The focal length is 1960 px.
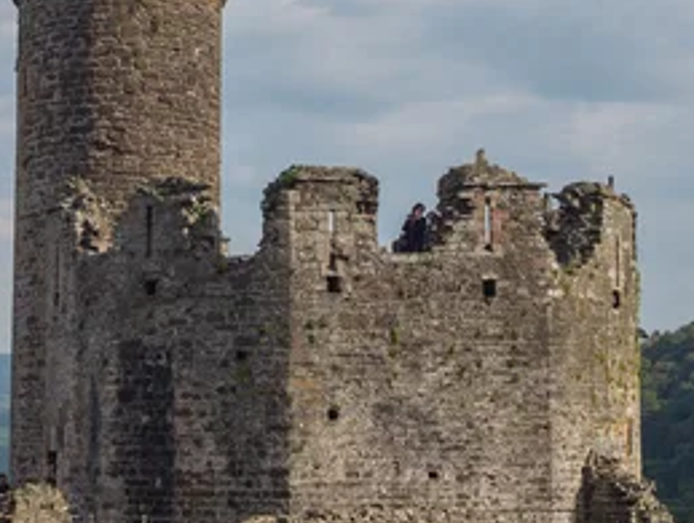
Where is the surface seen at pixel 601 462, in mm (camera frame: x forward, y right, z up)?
(24231, 3076, -2438)

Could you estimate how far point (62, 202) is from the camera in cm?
2652

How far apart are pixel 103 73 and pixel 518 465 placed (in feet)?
28.0

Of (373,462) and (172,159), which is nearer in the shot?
(373,462)

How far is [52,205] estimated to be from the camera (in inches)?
1107

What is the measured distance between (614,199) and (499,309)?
279 cm

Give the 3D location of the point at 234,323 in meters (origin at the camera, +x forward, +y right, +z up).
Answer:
(23.26, -1.34, -0.73)

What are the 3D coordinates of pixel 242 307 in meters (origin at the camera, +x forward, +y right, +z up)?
(23.24, -1.24, -0.54)

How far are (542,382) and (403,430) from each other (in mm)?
1811

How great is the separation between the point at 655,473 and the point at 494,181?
58.9m

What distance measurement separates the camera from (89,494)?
2484cm

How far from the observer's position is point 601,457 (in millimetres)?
24325

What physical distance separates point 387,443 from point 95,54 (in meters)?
7.91

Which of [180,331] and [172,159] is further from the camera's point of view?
[172,159]

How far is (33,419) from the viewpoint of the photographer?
94.1ft

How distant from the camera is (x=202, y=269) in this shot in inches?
929

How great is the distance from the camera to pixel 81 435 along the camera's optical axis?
25345 millimetres

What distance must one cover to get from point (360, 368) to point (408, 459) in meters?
1.20

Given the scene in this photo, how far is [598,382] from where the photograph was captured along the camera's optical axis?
24537 mm

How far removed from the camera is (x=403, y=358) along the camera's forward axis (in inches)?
915
